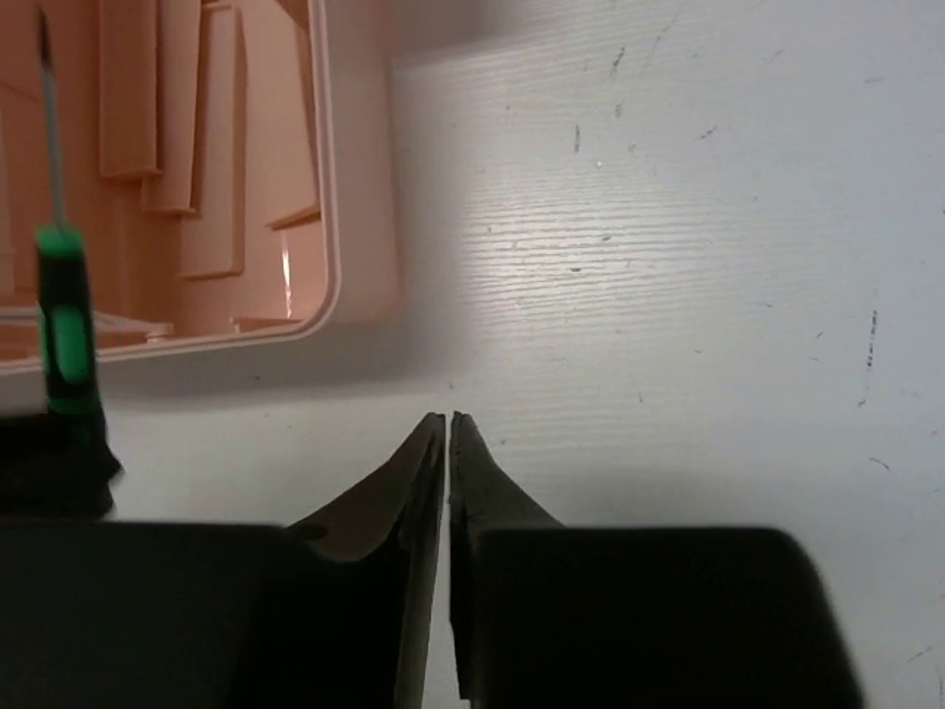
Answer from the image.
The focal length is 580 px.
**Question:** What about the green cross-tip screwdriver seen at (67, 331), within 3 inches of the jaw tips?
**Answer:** no

